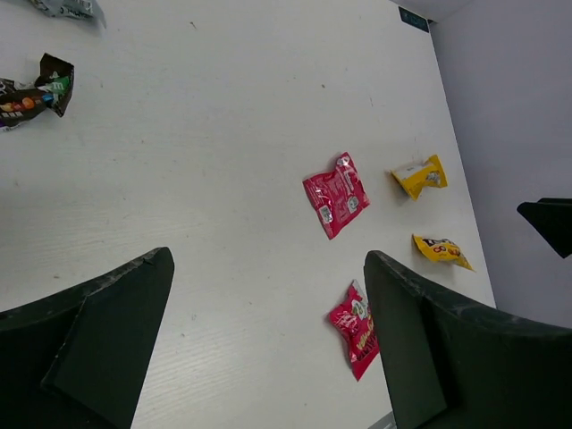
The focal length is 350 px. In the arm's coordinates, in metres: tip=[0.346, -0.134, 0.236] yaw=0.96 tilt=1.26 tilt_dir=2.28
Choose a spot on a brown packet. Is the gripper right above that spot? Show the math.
Brown packet: pixel (36, 89)
Spot straight below the gripper: (129, 290)
Error right in the picture ≈ -0.098 m
Error up in the picture ≈ 0.143 m
Picture right, in the arm's axes = (cos(yaw), sin(yaw)) = (cos(0.96), sin(0.96)) = (0.574, 0.819)
Picture up, in the arm's axes = (-sin(yaw), cos(yaw)) = (-0.819, 0.574)
Move = error right × picture right + error up × picture up = -0.098 × (0.574, 0.819) + 0.143 × (-0.819, 0.574) = (-0.173, 0.002) m
Goal = tip + move = (0.346, -0.134) + (-0.173, 0.002) = (0.173, -0.132) m
Length of the move = √((-0.173)² + 0.002²) = 0.173 m
Lined up (within 0.02 m)? 0.173 ≥ 0.02, so no
